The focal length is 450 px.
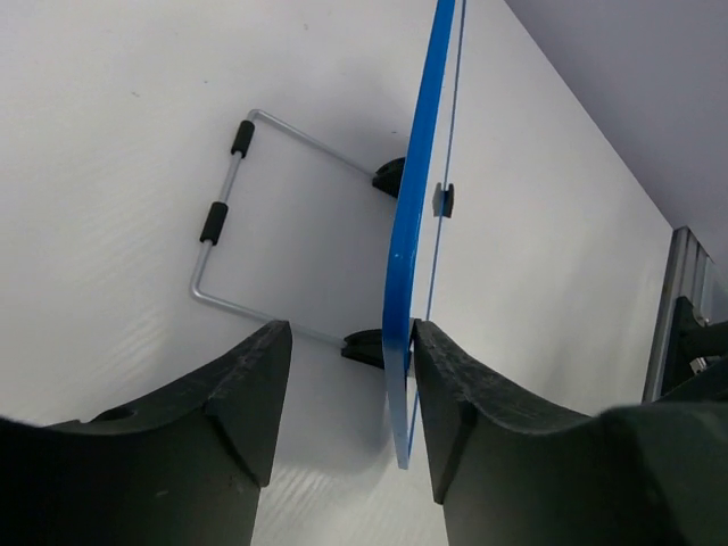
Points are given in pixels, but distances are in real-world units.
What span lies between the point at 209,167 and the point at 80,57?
93 mm

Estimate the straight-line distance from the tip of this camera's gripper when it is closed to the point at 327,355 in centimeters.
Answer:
13.1

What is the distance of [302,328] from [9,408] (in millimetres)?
141

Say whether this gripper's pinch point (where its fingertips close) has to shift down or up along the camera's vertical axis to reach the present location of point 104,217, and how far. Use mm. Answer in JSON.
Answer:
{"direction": "up", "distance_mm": 48}

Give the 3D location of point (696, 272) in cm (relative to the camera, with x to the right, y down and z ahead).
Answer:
(51.5, -1.1, 68.8)

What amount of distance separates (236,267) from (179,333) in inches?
2.03

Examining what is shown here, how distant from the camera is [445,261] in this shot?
0.37 meters

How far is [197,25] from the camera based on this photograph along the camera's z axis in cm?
31.4

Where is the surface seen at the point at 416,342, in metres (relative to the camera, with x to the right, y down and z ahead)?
(0.015, 0.019, 0.131)

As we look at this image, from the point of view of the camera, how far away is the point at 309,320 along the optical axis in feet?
0.91

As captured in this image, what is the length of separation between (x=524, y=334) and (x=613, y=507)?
37.8cm

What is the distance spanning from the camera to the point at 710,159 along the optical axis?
69.1 cm

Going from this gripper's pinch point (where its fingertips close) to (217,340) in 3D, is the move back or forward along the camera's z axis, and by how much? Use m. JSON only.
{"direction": "forward", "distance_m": 0.092}

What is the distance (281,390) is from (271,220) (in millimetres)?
172

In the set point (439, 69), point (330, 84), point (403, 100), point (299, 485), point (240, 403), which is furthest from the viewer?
point (403, 100)

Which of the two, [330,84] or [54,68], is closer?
[54,68]

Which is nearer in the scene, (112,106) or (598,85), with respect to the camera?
(112,106)

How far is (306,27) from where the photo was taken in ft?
1.25

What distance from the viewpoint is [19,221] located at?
0.684 ft

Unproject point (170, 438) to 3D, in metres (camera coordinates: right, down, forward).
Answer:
(-0.028, 0.023, 0.063)

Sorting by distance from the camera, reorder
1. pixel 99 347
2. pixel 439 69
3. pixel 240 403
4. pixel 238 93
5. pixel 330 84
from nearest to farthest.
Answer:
pixel 240 403, pixel 439 69, pixel 99 347, pixel 238 93, pixel 330 84

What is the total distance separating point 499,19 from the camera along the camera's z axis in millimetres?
638

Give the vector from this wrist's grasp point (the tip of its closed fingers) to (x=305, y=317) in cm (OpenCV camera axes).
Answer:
(-3.2, 0.8, 12.7)

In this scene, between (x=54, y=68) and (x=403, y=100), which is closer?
(x=54, y=68)

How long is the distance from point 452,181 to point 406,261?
0.32 m

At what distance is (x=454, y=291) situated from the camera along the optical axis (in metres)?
0.36

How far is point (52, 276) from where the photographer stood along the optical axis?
0.682ft
